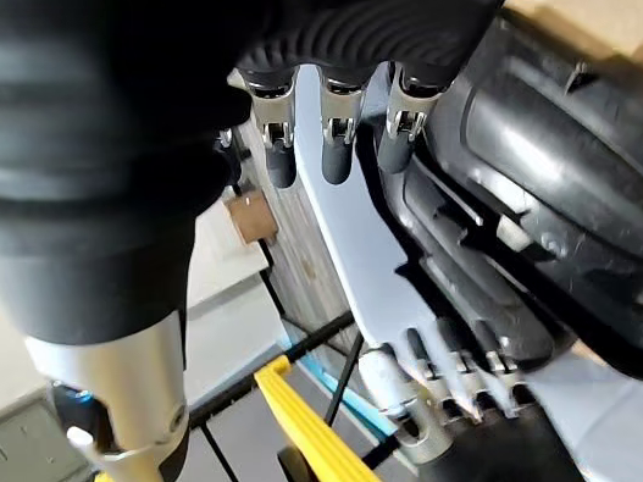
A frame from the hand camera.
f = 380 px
- Please determine whether the spot at pixel [289, 153] is closer to the camera than the spot at pixel [341, 14].
- no
- Estimate how far from the lens the spot at pixel [453, 475] is. Tell me briefly.
- 17.1 centimeters from the camera.
- At what distance from the camera does the spot at pixel [323, 21] appear? Tell me briefly.
- I'd say 6.8 centimeters.
- What's the camera depth reading for the spot at pixel [94, 110]? Tell me briefly.
- 4.4 centimeters, roughly.
- How far off is the spot at pixel [504, 472] from whoever took this picture? Tell me briefly.
- Estimated at 17.6 centimeters.
